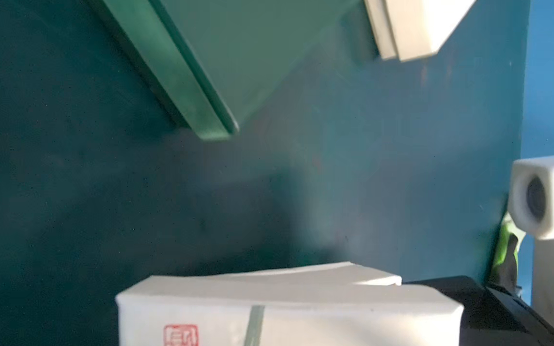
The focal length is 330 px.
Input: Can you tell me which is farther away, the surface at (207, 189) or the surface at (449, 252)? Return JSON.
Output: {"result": "surface at (449, 252)"}
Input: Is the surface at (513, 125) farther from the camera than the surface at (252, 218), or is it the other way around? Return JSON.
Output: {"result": "surface at (513, 125)"}
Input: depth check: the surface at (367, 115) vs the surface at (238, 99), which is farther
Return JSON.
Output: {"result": "surface at (367, 115)"}
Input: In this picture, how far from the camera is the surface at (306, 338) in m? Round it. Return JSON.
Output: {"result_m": 0.07}
